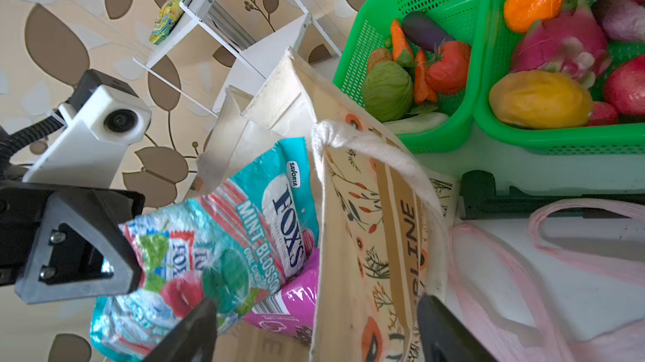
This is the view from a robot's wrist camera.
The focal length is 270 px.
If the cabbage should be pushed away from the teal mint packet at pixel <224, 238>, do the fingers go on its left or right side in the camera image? Left
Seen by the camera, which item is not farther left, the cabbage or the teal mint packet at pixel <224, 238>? The cabbage
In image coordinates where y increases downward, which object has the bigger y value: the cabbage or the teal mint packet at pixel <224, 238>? The teal mint packet
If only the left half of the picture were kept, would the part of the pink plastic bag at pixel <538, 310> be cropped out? Yes
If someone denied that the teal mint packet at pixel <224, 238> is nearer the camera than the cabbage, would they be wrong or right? Wrong
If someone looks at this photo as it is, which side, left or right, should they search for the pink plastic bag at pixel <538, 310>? Right
